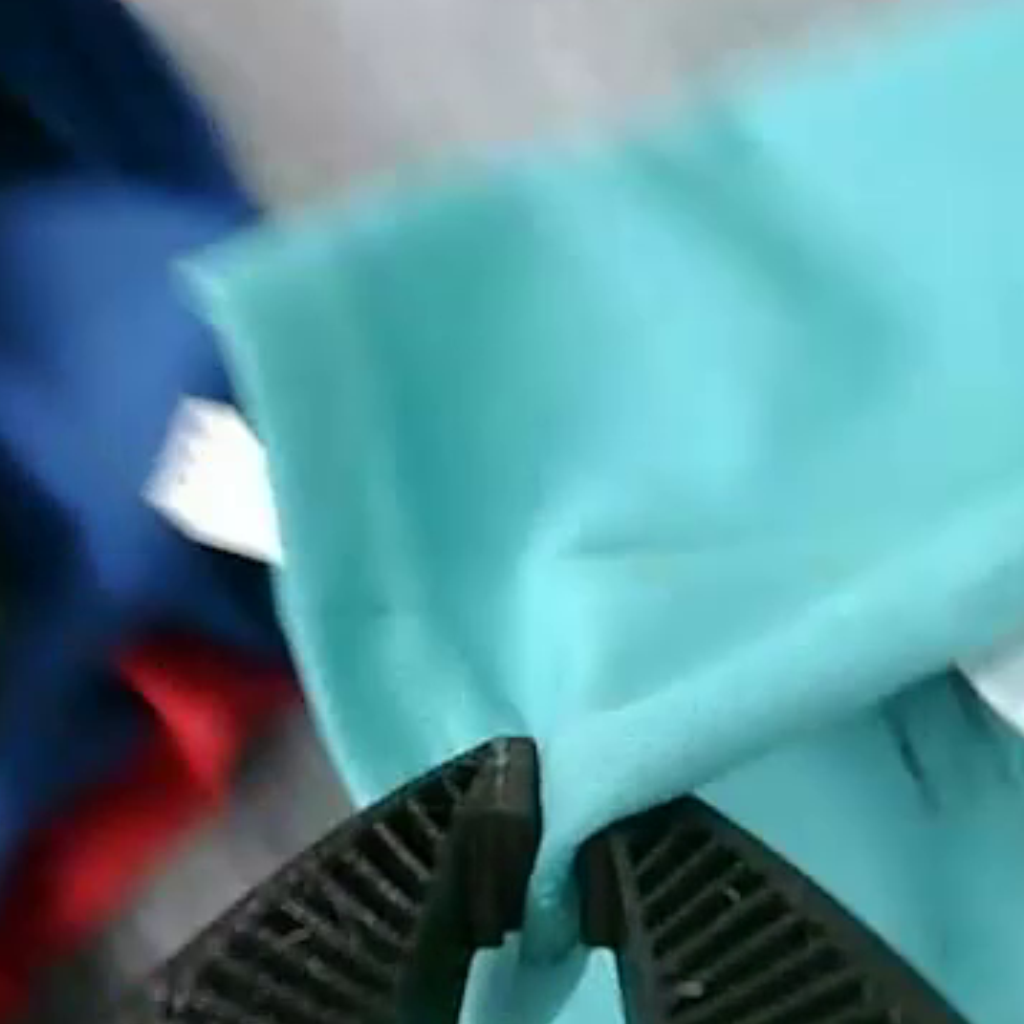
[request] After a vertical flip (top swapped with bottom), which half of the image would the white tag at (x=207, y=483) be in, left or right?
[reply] left
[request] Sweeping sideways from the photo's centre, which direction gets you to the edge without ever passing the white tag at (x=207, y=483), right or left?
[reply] right
